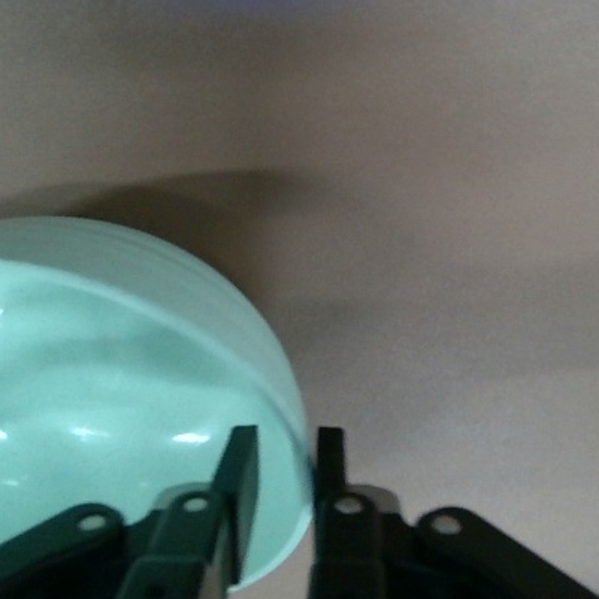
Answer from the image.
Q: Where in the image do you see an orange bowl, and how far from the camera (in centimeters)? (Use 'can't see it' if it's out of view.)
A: can't see it
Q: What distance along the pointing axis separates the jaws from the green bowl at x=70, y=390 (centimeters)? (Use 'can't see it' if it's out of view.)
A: 2.6 cm
